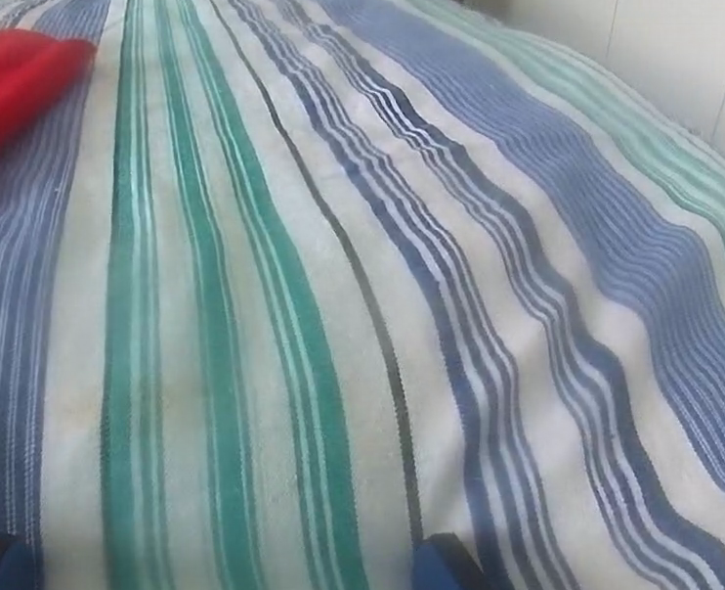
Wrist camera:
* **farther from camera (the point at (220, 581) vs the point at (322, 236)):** The point at (322, 236)
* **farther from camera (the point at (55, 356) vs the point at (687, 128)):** The point at (687, 128)
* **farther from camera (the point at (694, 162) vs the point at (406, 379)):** The point at (694, 162)
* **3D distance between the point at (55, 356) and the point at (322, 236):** 0.076 m
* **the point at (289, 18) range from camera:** 0.358 m
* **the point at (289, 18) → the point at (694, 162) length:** 0.251 m
